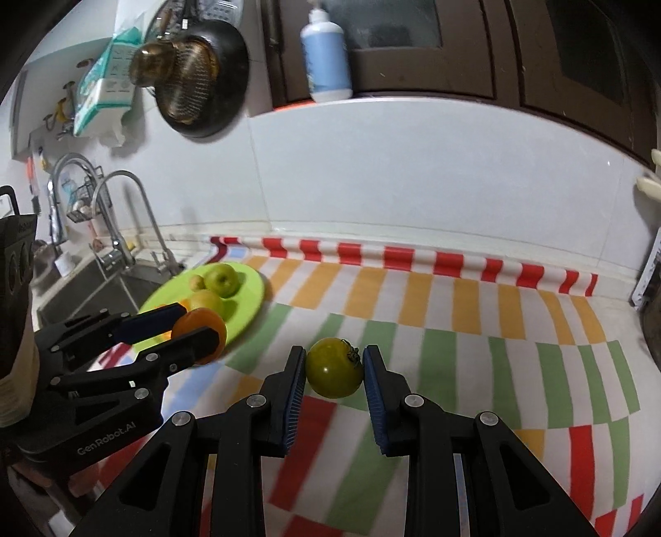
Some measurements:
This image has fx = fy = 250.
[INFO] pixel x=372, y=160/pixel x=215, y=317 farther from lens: Pixel x=372, y=160
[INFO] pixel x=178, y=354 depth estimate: 0.117 m
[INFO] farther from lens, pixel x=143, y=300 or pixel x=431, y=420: Pixel x=143, y=300
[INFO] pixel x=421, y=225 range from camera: 0.347 m
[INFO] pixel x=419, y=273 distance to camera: 0.365 m
